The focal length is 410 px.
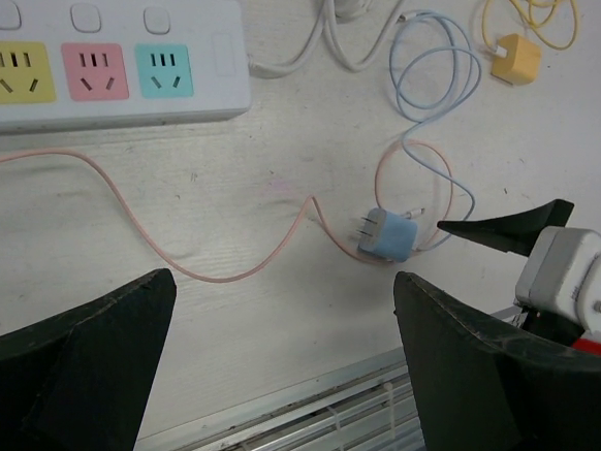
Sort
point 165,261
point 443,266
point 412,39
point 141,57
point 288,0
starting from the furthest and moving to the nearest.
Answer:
point 443,266 → point 412,39 → point 288,0 → point 165,261 → point 141,57

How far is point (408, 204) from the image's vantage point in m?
0.422

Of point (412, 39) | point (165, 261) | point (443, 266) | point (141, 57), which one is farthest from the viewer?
point (443, 266)

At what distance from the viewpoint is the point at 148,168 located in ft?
0.980

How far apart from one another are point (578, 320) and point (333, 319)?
0.780ft

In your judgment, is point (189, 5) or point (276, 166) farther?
point (276, 166)

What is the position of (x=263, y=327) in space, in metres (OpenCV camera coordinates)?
(-0.032, 0.091, 0.358)

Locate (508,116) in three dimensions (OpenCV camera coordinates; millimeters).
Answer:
(246, -129, 480)

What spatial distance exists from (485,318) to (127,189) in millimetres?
265

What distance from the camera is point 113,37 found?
0.827 ft

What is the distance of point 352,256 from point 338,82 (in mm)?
162

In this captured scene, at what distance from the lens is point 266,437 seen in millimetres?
377

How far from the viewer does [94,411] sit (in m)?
0.093

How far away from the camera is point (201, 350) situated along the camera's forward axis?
0.334 m

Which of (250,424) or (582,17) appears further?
(582,17)

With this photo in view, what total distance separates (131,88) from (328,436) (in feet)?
1.208

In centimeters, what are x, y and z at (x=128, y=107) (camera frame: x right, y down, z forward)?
(-11.1, -7.6, 26.1)

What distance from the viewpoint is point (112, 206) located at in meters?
0.290

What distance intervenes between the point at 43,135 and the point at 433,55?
1.175ft

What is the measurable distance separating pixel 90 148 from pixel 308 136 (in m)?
0.173

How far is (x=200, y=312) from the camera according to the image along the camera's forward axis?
0.330 m

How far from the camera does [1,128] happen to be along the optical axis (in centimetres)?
24.0

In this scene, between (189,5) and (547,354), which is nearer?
(547,354)
